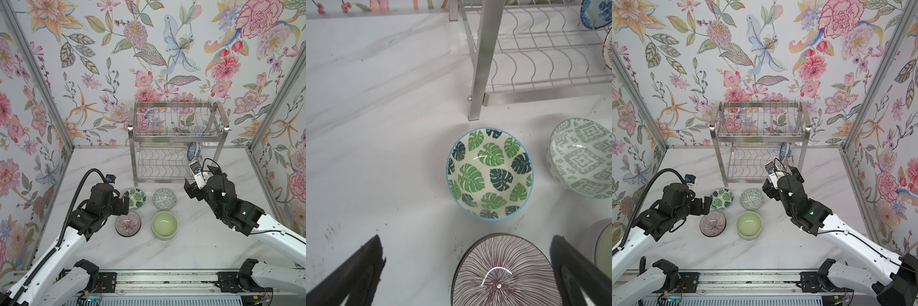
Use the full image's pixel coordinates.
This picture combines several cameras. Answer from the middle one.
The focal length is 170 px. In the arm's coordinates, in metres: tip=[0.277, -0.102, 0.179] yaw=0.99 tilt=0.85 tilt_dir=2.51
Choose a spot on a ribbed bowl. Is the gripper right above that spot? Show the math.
Ribbed bowl: at (502, 270)
Where the gripper would land: (457, 232)
Gap right in the image ≈ 0.057 m
Gap up in the image ≈ -0.041 m
Image right, in the arm's axes = (cos(yaw), sin(yaw)) = (cos(0.99), sin(0.99)) = (0.549, 0.836)
Image up, in the arm's axes = (-sin(yaw), cos(yaw)) = (-0.836, 0.549)
Move = gap right × image right + gap up × image up = 0.057 × (0.549, 0.836) + (-0.041) × (-0.836, 0.549) = (0.066, 0.025) m
New position = tip + move = (0.277, -0.102) + (0.066, 0.025) = (0.343, -0.077) m
Length of the move = √(0.066² + 0.025²) = 0.071 m
Lined up (within 0.02 m)? 0.071 ≥ 0.02, so no
